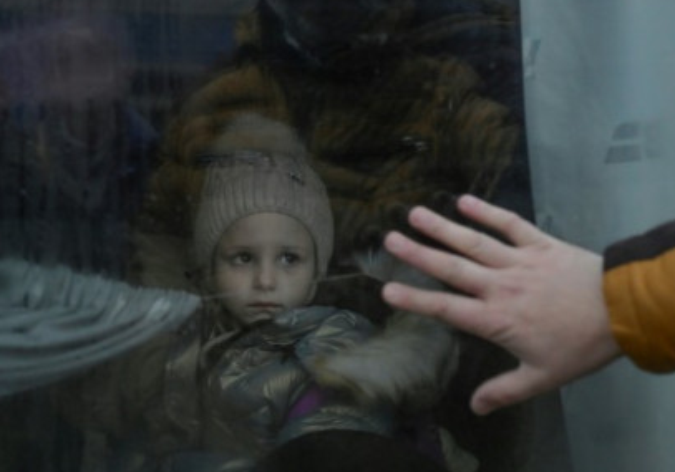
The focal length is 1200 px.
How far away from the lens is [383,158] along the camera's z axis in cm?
151

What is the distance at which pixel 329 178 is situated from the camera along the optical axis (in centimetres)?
151

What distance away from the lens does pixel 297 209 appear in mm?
1513

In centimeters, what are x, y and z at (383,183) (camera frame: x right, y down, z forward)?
(6, -7, 151)

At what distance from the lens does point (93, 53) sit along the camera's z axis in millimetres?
1402

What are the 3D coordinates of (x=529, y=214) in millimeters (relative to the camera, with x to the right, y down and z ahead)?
(249, -28, 1568)

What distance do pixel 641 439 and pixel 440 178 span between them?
1.51 ft

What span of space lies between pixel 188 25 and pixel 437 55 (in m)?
0.32

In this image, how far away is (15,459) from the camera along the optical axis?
145cm

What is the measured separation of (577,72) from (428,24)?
0.71 ft

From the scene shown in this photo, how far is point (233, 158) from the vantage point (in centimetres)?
149

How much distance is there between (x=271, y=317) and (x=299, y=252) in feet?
0.29

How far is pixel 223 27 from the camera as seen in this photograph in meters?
1.44

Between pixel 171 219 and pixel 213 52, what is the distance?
21 cm

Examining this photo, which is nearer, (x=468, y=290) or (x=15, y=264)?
(x=468, y=290)

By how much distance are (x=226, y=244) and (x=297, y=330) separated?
140 mm

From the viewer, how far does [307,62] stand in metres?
1.48

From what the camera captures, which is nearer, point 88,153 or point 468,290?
point 468,290

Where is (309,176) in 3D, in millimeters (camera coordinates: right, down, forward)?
(-36, -75, 1510)

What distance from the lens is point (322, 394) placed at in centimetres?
152
